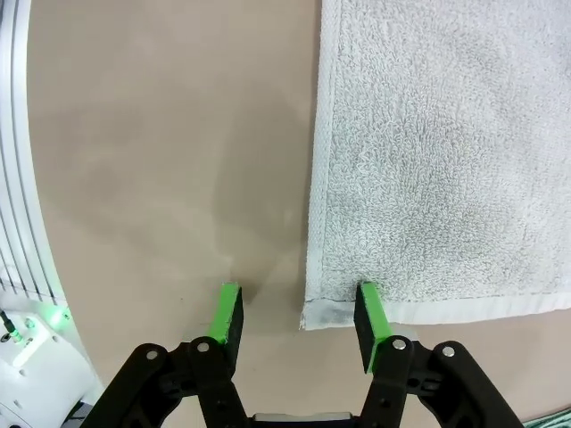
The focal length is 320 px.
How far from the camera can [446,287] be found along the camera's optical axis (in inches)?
5.98

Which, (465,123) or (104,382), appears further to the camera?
(104,382)

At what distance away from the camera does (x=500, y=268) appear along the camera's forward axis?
147mm

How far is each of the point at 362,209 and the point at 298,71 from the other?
6.4 centimetres

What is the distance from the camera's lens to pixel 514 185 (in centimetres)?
12.8

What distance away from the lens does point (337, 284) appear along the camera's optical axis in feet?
0.499

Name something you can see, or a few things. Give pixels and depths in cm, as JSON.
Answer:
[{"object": "towel", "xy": [447, 152], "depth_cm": 12.5}]

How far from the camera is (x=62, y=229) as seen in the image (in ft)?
0.481

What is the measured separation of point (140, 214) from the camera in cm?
14.1

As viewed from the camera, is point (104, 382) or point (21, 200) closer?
point (104, 382)

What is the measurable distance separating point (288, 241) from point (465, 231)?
85mm

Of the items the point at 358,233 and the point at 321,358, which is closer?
the point at 358,233

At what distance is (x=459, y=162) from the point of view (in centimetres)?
12.6

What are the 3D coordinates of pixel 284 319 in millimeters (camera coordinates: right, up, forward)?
(-1, -53, 162)

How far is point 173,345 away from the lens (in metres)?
0.175

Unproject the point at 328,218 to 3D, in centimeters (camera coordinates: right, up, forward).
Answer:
(1.8, 0.0, 13.9)

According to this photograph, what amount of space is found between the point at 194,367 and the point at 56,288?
1.211 ft

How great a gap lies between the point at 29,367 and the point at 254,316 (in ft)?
1.209
